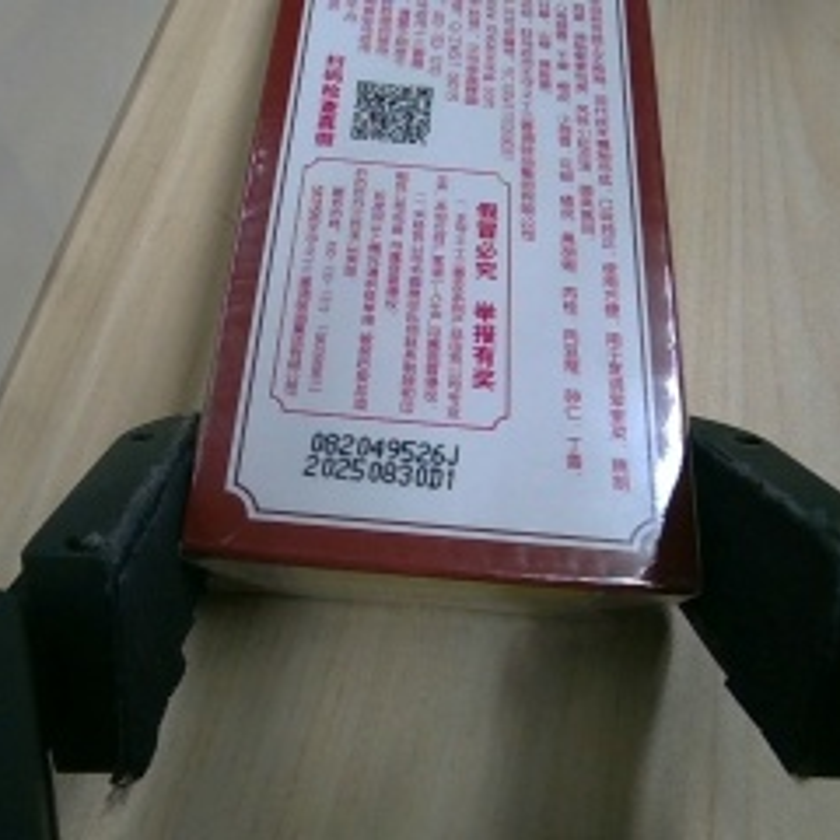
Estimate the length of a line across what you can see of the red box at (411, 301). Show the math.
Physical span ≈ 5.0 cm
Edge pixels: (229, 301), (673, 301)
Apparent span = 673 - 229 = 444 px
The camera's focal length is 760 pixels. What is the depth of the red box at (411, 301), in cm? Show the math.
Distance = focal length · physical span / apparent span = 760 · 5.0 / 444 = 8.6 cm
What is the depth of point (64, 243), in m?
0.126
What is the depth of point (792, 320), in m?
0.127
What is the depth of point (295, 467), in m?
0.078
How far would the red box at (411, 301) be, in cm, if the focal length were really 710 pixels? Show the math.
Distance = focal length · physical span / apparent span = 710 · 5.0 / 444 = 8.0 cm
